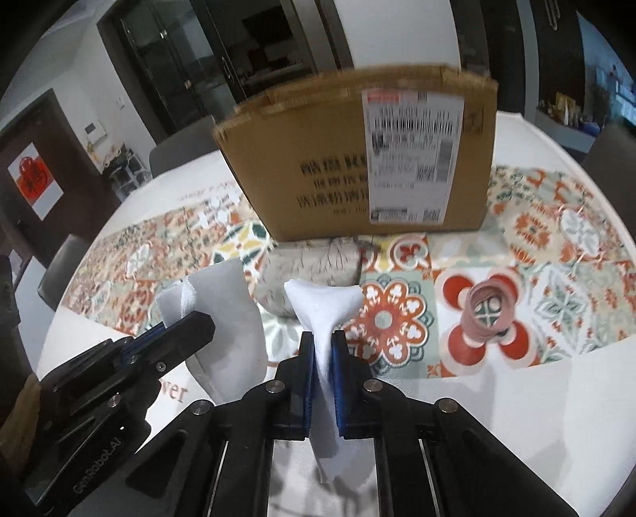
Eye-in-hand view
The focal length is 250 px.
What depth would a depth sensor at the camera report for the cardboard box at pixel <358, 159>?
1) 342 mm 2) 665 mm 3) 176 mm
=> 3)
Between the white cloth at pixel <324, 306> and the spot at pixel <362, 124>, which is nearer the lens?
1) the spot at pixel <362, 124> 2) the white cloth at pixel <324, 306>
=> 2)
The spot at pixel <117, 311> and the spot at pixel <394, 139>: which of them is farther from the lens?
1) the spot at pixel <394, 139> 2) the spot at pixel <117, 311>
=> 2)
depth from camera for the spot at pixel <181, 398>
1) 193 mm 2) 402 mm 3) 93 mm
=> 1)
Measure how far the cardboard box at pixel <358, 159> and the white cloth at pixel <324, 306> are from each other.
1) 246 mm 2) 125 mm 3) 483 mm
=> 2)
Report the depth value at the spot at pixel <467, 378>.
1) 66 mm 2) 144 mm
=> 2)
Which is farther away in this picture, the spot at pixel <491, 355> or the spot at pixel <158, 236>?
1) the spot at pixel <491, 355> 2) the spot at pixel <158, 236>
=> 2)
